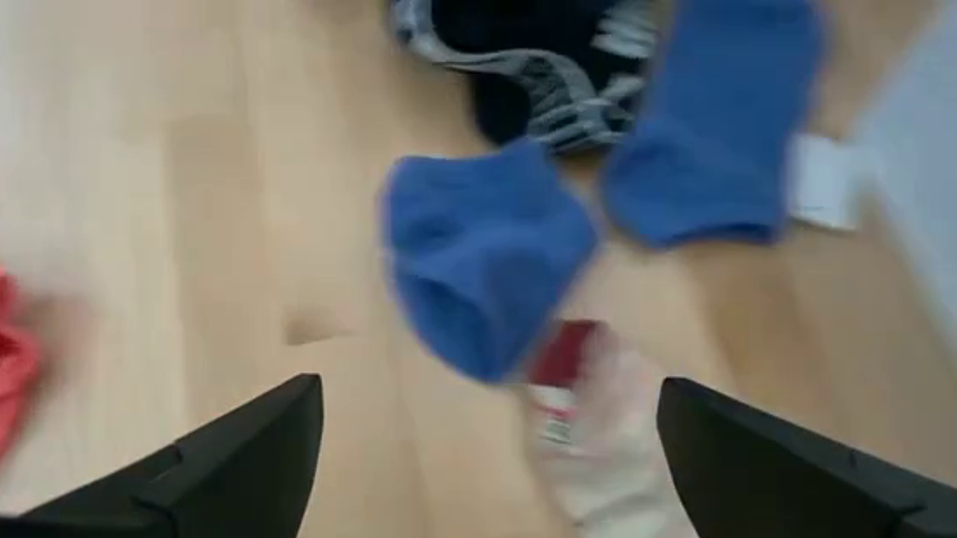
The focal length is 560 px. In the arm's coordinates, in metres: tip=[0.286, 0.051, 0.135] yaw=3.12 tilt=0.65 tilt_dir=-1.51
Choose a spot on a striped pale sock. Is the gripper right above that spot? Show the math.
Striped pale sock: pixel (601, 463)
Where the gripper would land: (487, 443)
Offset right in the image ≈ 0.046 m
Offset up in the image ≈ -0.009 m
Image right, in the arm's axes = (cos(yaw), sin(yaw)) = (cos(3.12), sin(3.12)) = (-1.000, 0.022)
Image up, in the arm's axes = (-sin(yaw), cos(yaw)) = (-0.022, -1.000)
Move = offset right * image right + offset up * image up = 0.046 * (-1.000, 0.022) + (-0.009) * (-0.022, -1.000) = (-0.046, 0.010) m
Target = tip + move = (0.286, 0.051) + (-0.046, 0.010) = (0.240, 0.061) m
Length of the move = sqrt((-0.046)^2 + 0.010^2) = 0.047 m
Lined up (within 0.02 m)? 0.047 >= 0.02, so no
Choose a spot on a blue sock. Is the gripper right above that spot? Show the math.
Blue sock: pixel (487, 281)
Where the gripper would land: (487, 443)
Offset right in the image ≈ 0.001 m
Offset up in the image ≈ 0.064 m
Image right, in the arm's axes = (cos(yaw), sin(yaw)) = (cos(3.12), sin(3.12)) = (-1.000, 0.022)
Image up, in the arm's axes = (-sin(yaw), cos(yaw)) = (-0.022, -1.000)
Move = offset right * image right + offset up * image up = 0.001 * (-1.000, 0.022) + 0.064 * (-0.022, -1.000) = (-0.002, -0.064) m
Target = tip + move = (0.286, 0.051) + (-0.002, -0.064) = (0.284, -0.013) m
Length of the move = sqrt((-0.002)^2 + (-0.064)^2) = 0.064 m
Lined up (within 0.02 m)? 0.064 >= 0.02, so no
